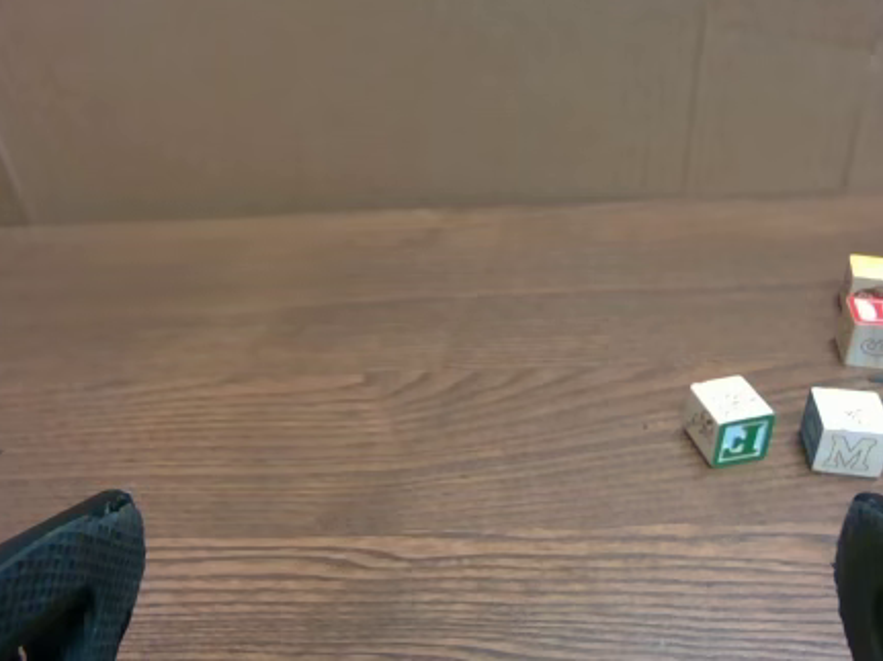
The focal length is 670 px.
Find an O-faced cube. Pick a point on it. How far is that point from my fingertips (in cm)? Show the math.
Where the fingertips would meet: at (473, 529), depth ≈ 9.5 cm
O-faced cube: at (730, 414), depth ≈ 31.2 cm
Forward = object depth - fingertip depth = 31.2 - 9.5 = 21.7 cm
Right of the fingertips ≈ 11.9 cm
Down from the fingertips ≈ 2.3 cm
Total distance = sqrt(forward^2 + right^2 + down^2) = sqrt(21.7^2 + 11.9^2 + 2.3^2) = 24.9 cm
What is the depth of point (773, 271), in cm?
48.2
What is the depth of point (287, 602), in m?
0.272
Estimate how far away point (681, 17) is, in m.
0.533
